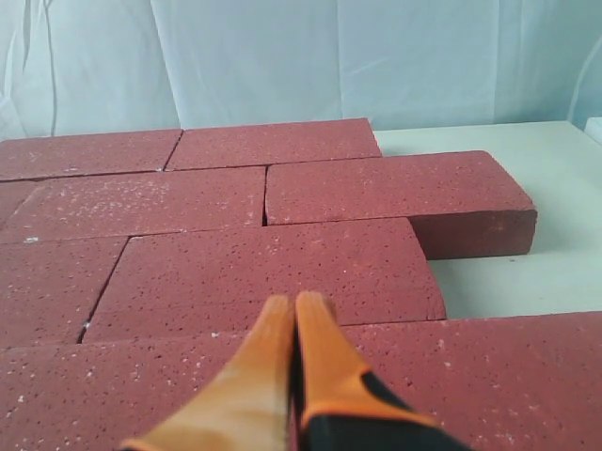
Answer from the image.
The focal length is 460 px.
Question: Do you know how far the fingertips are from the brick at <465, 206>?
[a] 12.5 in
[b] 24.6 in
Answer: [a]

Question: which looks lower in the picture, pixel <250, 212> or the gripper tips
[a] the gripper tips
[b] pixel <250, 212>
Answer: [a]

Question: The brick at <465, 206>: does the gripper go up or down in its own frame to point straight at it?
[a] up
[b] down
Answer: [b]

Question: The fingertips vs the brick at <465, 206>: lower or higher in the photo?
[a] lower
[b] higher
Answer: [a]

